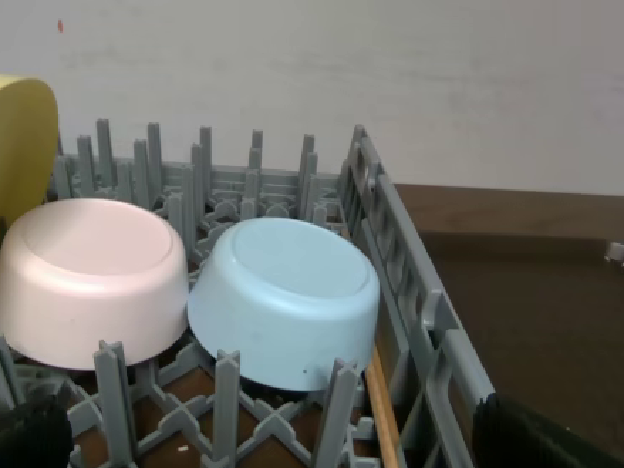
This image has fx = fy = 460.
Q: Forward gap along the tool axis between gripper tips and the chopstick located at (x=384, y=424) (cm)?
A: 12 centimeters
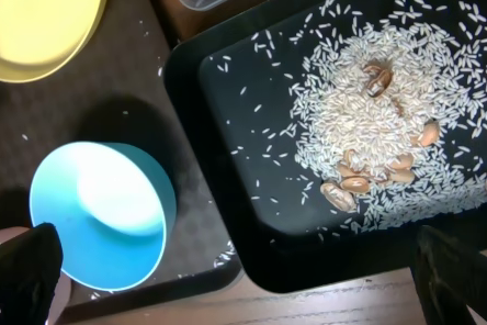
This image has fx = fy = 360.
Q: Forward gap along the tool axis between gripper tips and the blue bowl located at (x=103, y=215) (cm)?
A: 19 centimeters
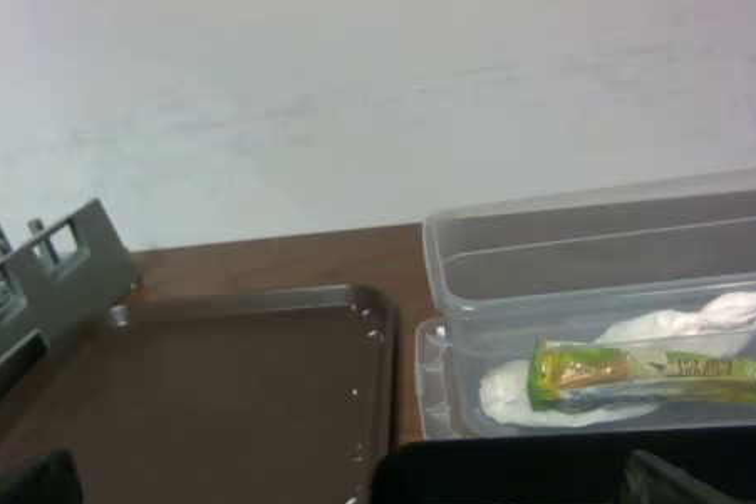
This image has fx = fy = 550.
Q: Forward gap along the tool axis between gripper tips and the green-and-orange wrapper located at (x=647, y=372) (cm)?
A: 19 centimeters
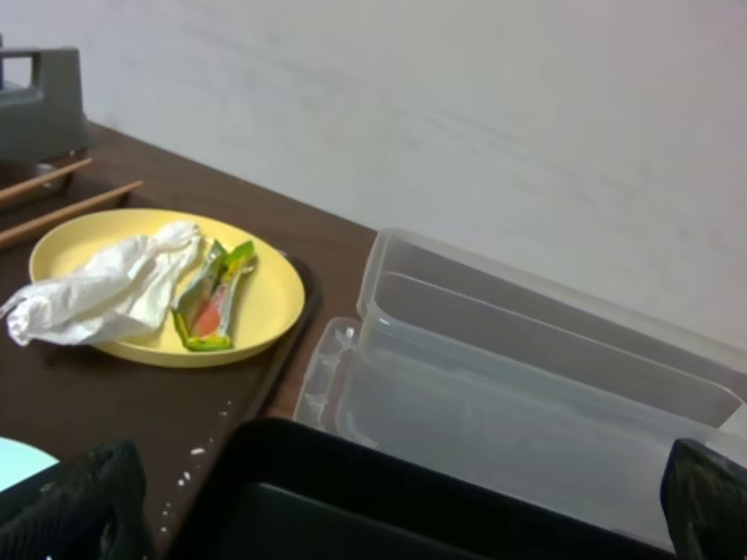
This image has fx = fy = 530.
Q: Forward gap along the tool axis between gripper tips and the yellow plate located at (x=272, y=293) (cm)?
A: 31 centimeters
